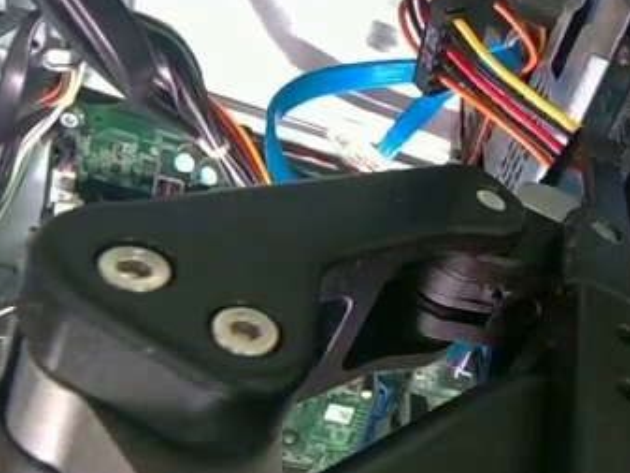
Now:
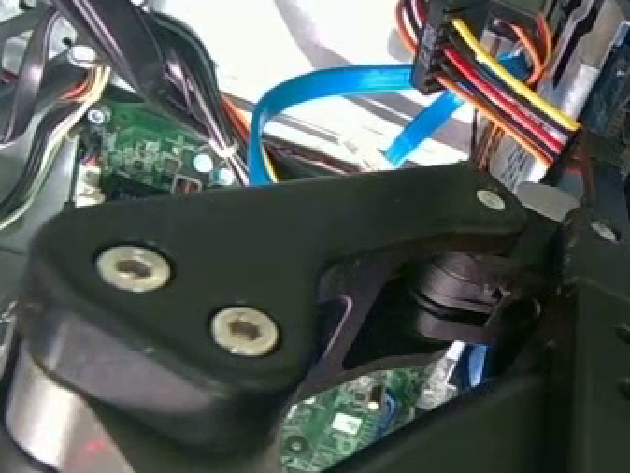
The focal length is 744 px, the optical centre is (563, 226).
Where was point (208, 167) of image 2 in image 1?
[189, 166]
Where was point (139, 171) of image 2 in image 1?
[116, 173]
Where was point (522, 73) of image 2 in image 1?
[517, 65]
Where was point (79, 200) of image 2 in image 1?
[57, 207]
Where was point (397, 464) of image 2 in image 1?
on the gripper
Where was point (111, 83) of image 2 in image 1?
[84, 85]
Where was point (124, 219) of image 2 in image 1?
on the gripper
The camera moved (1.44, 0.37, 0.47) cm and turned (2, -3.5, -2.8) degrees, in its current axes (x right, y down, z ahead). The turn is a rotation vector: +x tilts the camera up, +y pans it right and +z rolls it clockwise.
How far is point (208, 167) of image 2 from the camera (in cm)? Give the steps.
Same point in image 1: (189, 166)
Lens distortion: small
With the camera's turn undone = (189, 166) rotated by (-2, 3.5, 2.8) degrees = (248, 177)
Disparity in x = 248 - 208 = 40 px
Pixels from centre = 248 - 563 = -315 px
Depth = (focal length * move right - pixels from centre * move ahead) / disparity = (744 * 1.44 - (-315) * 0.47) / 40 = (1071.36 - (-148.05)) / 40 = 1219.41 / 40 = 30.5 cm
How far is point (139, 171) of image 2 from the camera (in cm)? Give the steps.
Same point in image 1: (116, 173)
Lens distortion: too large to triangulate
Estimated depth: about 30.8 cm
